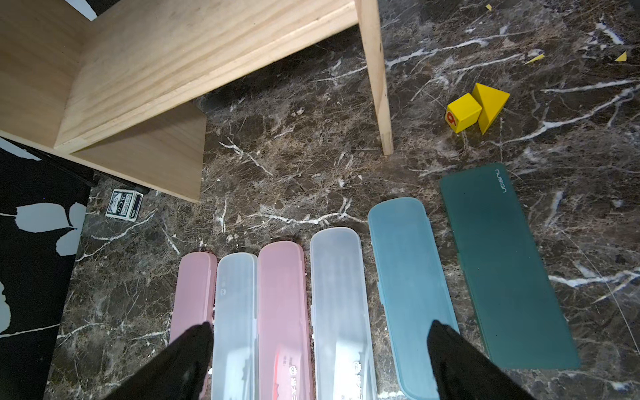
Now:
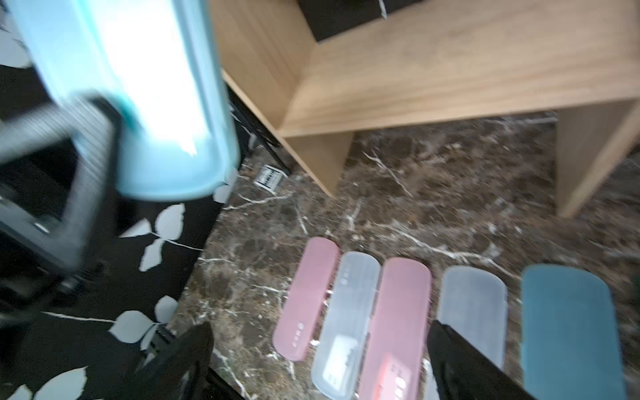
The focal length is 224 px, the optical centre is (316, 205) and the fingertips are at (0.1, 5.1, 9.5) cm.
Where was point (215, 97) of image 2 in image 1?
out of view
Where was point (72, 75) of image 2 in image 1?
out of view
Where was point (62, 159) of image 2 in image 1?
out of view
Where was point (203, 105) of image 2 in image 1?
out of view
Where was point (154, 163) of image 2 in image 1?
out of view
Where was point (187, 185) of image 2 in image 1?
out of view
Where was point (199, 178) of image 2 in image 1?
out of view
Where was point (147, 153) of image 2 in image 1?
out of view
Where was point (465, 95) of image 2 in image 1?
[226, 53]
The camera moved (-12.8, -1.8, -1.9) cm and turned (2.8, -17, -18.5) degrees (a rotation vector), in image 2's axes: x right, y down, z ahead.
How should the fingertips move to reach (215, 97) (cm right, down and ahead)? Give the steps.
Match in image 1: out of view, so can't triangulate
Estimated depth ~ 9.9 cm
Right of the camera ~ -4.5 cm
Down from the camera ~ -4.4 cm
Offset = (right, down, depth) - fingertips = (-4.5, -4.4, 9.9) - (0.1, 5.1, 9.5) = (-4.6, -9.5, 0.4) cm
Is that point where the fingertips would close? no
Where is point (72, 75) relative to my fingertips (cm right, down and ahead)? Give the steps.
Match in image 1: out of view, so can't triangulate
Estimated depth ~ 10.0 cm
Right of the camera ~ -10.9 cm
Down from the camera ~ -5.4 cm
Offset = (right, down, depth) - fingertips = (-10.9, -5.4, 10.0) - (0.1, 5.1, 9.5) = (-11.0, -10.5, 0.5) cm
Is that point where the fingertips would close? no
